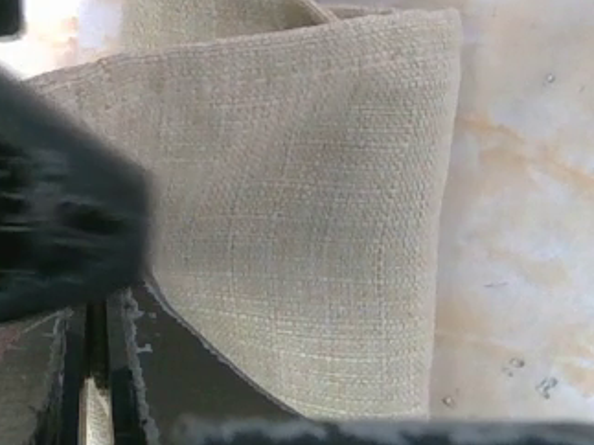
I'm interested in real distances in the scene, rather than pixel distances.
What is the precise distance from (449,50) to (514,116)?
0.03 metres

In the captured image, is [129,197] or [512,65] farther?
[512,65]

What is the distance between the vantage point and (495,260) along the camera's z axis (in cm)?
17.7

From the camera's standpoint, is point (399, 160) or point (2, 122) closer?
point (2, 122)

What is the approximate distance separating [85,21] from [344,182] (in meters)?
0.09

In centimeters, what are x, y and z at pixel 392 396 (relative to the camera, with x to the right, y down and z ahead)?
(1.7, 3.3, 16.6)

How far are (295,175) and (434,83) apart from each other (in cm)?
3.1

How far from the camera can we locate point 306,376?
0.16 m

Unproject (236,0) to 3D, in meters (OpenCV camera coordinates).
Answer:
(-0.013, -0.049, 0.174)

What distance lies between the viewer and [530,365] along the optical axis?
17.7cm

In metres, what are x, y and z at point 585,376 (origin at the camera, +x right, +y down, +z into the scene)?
(0.055, 0.030, 0.175)

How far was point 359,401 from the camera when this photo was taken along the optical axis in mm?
163

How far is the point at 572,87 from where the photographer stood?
0.17 metres

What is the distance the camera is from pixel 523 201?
174mm

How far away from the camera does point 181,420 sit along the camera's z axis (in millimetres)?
73

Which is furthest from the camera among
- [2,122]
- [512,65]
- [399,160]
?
[512,65]

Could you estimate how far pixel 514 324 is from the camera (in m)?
0.18

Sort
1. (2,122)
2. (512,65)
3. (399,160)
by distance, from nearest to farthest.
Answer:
(2,122), (399,160), (512,65)

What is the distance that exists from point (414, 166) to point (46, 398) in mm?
93

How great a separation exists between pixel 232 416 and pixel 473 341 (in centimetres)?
11.1

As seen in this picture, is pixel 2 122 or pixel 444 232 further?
pixel 444 232

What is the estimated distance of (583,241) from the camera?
17.3 cm
